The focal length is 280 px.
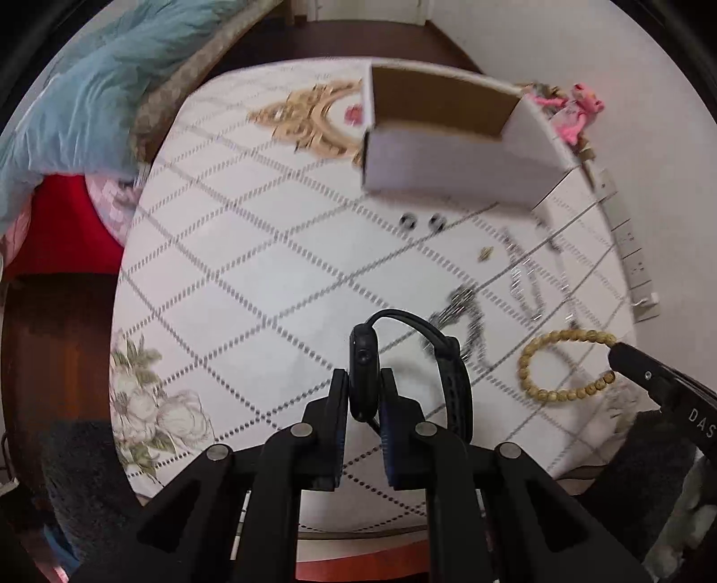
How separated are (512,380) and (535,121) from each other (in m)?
0.25

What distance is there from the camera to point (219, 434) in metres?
0.17

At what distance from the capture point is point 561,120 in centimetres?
51.4

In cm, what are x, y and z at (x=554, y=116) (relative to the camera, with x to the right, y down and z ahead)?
(60.2, -58.2, 53.8)

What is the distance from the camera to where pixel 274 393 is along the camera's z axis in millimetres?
181

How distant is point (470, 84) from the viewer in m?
0.20

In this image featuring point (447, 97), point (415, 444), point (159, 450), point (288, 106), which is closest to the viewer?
point (415, 444)

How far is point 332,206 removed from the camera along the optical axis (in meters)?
0.22

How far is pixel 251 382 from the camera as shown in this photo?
0.595ft

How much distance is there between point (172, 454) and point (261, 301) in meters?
0.15

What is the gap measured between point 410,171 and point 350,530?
0.935 feet

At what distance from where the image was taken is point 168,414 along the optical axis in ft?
0.55

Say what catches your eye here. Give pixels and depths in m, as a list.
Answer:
- black watch (363, 358): 0.110 m
- open cardboard box (453, 139): 0.164 m
- round counter (251, 278): 0.202 m

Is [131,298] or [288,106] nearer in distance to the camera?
[131,298]

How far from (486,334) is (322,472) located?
0.17 meters

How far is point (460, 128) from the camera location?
0.26 m

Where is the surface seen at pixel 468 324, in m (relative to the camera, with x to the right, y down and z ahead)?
(0.084, 0.015, 0.202)

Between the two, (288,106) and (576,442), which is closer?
(576,442)
